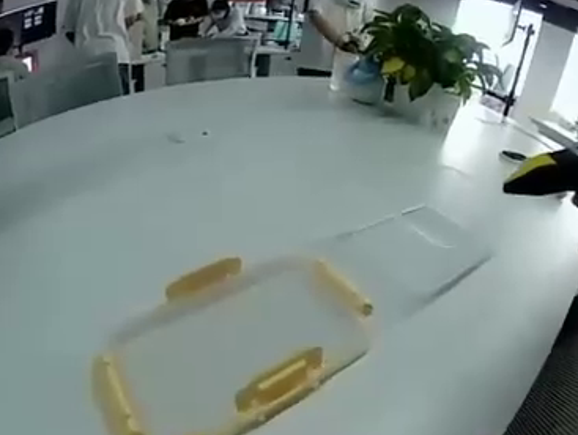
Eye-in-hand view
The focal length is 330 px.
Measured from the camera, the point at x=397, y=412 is 7 in away.
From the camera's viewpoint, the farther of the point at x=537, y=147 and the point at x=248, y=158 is the point at x=537, y=147.
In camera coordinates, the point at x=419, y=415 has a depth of 7 in.
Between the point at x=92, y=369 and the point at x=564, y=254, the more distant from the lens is the point at x=564, y=254.
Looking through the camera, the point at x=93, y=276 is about 10 in away.
